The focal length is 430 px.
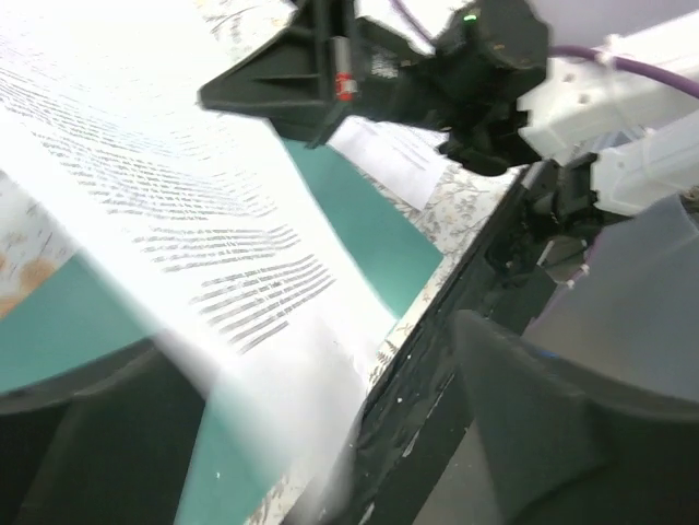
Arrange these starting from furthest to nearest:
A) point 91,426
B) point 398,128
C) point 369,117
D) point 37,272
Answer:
point 398,128
point 37,272
point 369,117
point 91,426

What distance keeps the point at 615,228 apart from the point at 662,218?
0.355ft

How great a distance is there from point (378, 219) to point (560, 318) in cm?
30.2

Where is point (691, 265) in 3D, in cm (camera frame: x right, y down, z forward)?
(57.9, -0.2, 69.8)

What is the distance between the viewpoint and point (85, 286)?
42.4 centimetres

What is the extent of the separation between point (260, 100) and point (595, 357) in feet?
1.92

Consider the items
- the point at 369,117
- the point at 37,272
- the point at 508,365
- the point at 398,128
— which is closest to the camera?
the point at 508,365

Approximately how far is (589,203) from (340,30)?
1.094 ft

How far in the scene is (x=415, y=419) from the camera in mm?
510

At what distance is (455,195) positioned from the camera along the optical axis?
576 millimetres

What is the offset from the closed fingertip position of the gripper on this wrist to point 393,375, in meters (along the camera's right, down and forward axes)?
(0.064, 0.112, 0.361)

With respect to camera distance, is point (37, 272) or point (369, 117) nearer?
point (369, 117)

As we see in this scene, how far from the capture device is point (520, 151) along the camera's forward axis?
1.191 feet

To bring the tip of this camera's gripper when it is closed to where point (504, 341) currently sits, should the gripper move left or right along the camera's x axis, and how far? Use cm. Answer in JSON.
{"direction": "right", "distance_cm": 4.2}

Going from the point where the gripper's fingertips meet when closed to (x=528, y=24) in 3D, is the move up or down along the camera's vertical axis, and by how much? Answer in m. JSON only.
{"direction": "up", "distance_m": 0.179}

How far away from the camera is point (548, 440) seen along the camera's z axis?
0.269 ft

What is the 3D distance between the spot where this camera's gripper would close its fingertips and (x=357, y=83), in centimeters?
18.9

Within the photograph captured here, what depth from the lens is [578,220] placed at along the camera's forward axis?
496 mm

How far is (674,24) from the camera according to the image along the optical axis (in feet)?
0.91

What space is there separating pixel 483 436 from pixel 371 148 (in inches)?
18.53

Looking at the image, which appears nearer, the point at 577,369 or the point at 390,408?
the point at 577,369

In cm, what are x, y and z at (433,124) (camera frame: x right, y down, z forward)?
(7.6, -11.7, 35.3)

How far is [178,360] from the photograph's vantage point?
0.375ft

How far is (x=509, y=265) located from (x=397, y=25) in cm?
36.4

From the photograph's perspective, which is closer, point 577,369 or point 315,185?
point 577,369

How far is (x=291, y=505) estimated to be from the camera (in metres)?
0.45

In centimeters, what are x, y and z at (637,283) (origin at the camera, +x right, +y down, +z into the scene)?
(45.8, 2.7, 65.5)
